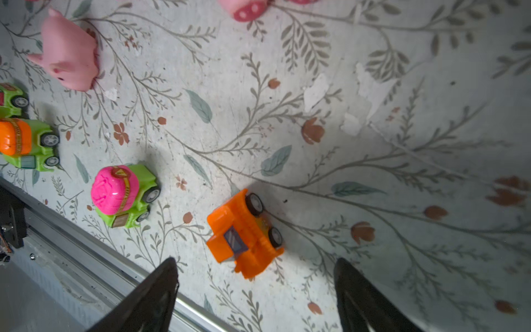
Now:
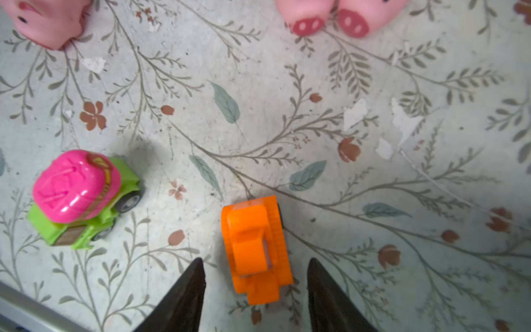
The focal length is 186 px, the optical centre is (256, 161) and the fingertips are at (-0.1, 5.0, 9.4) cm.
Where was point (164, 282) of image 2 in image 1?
[187, 248]
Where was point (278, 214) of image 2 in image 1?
[246, 206]
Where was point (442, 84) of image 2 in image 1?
[424, 30]
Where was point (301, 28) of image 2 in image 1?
[243, 16]
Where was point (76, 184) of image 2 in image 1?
[108, 191]
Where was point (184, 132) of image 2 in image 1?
[176, 137]
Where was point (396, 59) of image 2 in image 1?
[359, 14]
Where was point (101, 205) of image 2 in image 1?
[129, 201]
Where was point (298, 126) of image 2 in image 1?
[261, 116]
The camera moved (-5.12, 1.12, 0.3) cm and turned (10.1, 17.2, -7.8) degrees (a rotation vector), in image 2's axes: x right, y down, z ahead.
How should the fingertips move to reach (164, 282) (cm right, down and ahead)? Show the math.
Same point in image 1: (187, 248)
Lens distortion: small
Corrected for the turn = (187, 248) rotated by (-10.1, -17.2, 7.8) degrees = (80, 298)
Parallax in x = 80 - 164 = -84 px
Pixels from centre = 80 - 256 = -176 px
Depth = (focal length * move right - pixels from centre * move ahead) / parallax = (186 * (-5.12) - (-176) * 0.3) / (-84) = (-952.32 - (-52.8)) / (-84) = -899.52 / (-84) = 10.7 cm
Right of the camera ~ -5.2 cm
Down from the camera ~ 6.5 cm
From the fingertips = (right, down, depth) - fingertips = (-5.2, 6.5, 10.7) - (-0.1, 5.0, 9.4) = (-5.1, 1.5, 1.3) cm
Between the fingers? no
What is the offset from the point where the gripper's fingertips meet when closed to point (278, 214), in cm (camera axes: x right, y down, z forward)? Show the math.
Same point in image 1: (246, 206)
Lens distortion: small
Corrected for the turn = (246, 206) rotated by (-10.1, -17.2, 7.8) degrees = (175, 241)
Parallax in x = 175 - 278 = -103 px
Pixels from centre = 175 - 256 = -81 px
Depth = (focal length * move right - pixels from centre * move ahead) / parallax = (186 * (-5.12) - (-81) * 0.3) / (-103) = (-952.32 - (-24.3)) / (-103) = -928.02 / (-103) = 9.0 cm
Right of the camera ~ 1.1 cm
Down from the camera ~ 2.4 cm
From the fingertips = (right, down, depth) - fingertips = (1.1, 2.4, 9.0) - (-0.1, 5.0, 9.4) = (1.2, -2.6, -0.4) cm
Between the fingers? no
